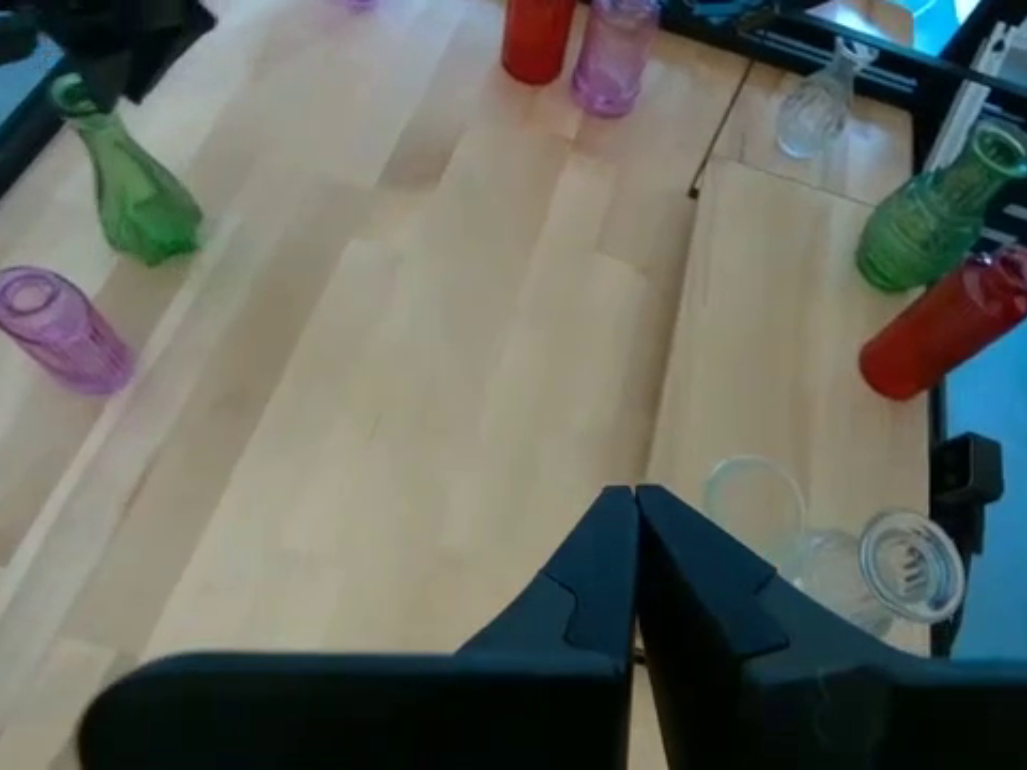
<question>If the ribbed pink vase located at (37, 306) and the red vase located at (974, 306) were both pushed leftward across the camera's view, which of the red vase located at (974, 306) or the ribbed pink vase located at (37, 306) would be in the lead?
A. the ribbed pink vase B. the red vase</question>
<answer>A. the ribbed pink vase</answer>
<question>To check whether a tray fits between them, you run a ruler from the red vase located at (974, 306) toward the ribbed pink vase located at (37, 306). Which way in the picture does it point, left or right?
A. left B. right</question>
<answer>A. left</answer>
